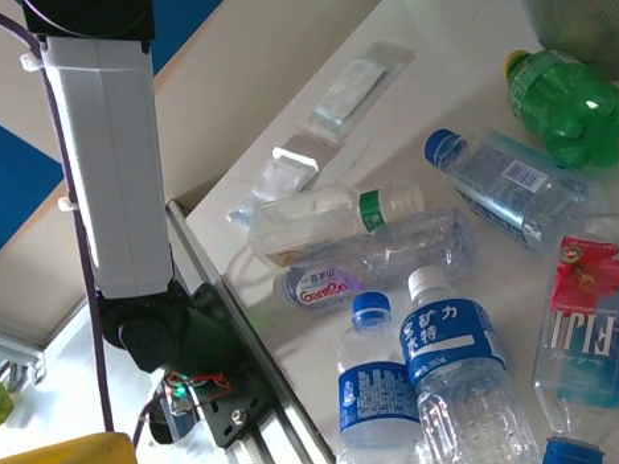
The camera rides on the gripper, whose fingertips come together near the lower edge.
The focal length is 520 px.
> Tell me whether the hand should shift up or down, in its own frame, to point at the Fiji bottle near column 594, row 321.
down
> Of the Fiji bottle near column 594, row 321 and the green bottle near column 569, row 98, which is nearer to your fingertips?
the Fiji bottle
